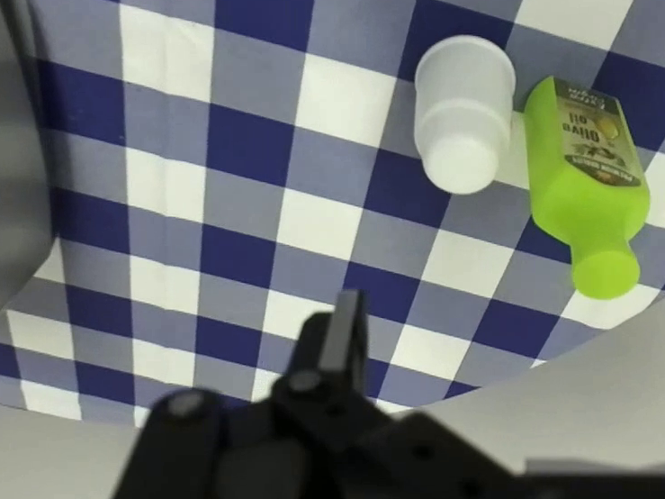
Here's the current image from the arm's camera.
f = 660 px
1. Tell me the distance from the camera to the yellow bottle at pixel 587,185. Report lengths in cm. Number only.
21.1
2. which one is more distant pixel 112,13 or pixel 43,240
pixel 43,240
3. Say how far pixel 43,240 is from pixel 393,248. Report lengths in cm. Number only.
19.1
